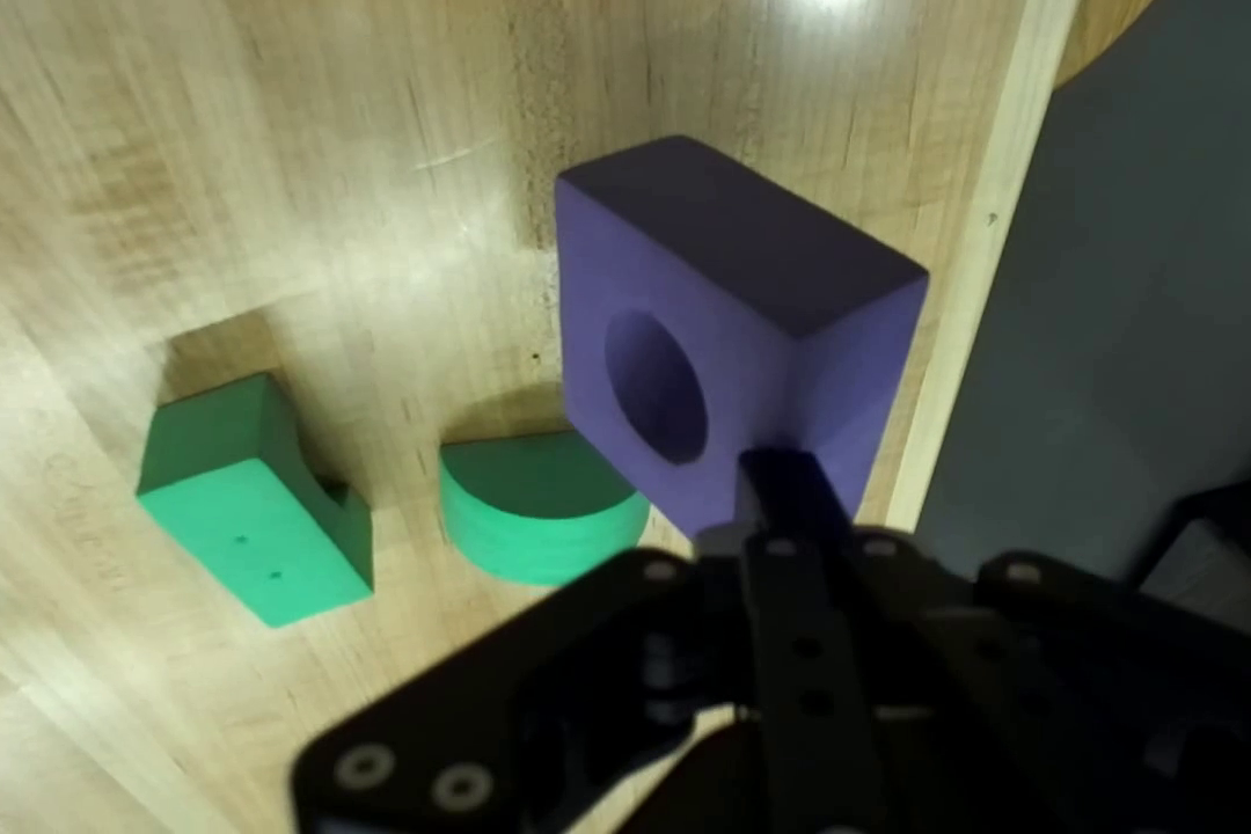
Operator: From the camera's perspective, is 'to the right of the purple block at 743,349' a wrong description of where the green half-round is?
Robot: yes
Operator: Listing them right to left as the camera sees them, which should I name first, the green half-round or the purple block at 743,349?
Robot: the purple block
Operator: In top-left-origin pixel coordinates, would checking whether the y of the purple block at 743,349 exceeds the y of the green half-round return true?
Robot: no
Operator: If the rule is 'grab the green half-round unless it is closer to the camera than the purple block at 743,349', should the green half-round be grabbed?
Robot: yes
Operator: If both were identical tools, which would look larger to this wrist camera, the purple block at 743,349 or the green half-round?
Robot: the purple block
